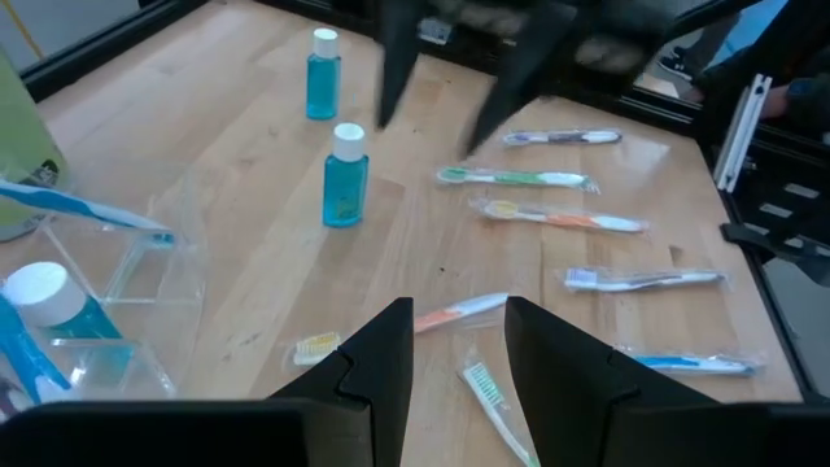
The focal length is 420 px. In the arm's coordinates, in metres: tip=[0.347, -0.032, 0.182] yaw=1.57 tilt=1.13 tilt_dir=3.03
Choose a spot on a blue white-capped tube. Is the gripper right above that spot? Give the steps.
Blue white-capped tube: pixel (49, 301)
Going straight down, the gripper lands: below the image
Offset right in the image: about -0.153 m
Offset up in the image: about 0.042 m
Image right, in the arm's axes = (cos(yaw), sin(yaw)) = (cos(1.57), sin(1.57)) = (0.001, 1.000)
Image up, in the arm's axes = (-sin(yaw), cos(yaw)) = (-1.000, 0.001)
Move = offset right * image right + offset up * image up = -0.153 * (0.001, 1.000) + 0.042 * (-1.000, 0.001) = (-0.042, -0.153) m
Goal = tip + move = (0.347, -0.032) + (-0.042, -0.153) = (0.305, -0.185) m
Distance to move = sqrt((-0.042)^2 + (-0.153)^2) = 0.159 m
Lined up (within 0.02 m)? 0.159 >= 0.02, so no
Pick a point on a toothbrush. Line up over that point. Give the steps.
Toothbrush: pixel (448, 311)
Going straight down, the gripper lands: below the image
Offset right in the image: about 0.053 m
Offset up in the image: about 0.121 m
Image right, in the arm's axes = (cos(yaw), sin(yaw)) = (cos(1.57), sin(1.57)) = (0.001, 1.000)
Image up, in the arm's axes = (-sin(yaw), cos(yaw)) = (-1.000, 0.001)
Move = offset right * image right + offset up * image up = 0.053 * (0.001, 1.000) + 0.121 * (-1.000, 0.001) = (-0.121, 0.053) m
Goal = tip + move = (0.347, -0.032) + (-0.121, 0.053) = (0.226, 0.021) m
Distance to move = sqrt((-0.121)^2 + 0.053^2) = 0.132 m
Lined up to begin with (within 0.02 m)? 0.132 >= 0.02, so no
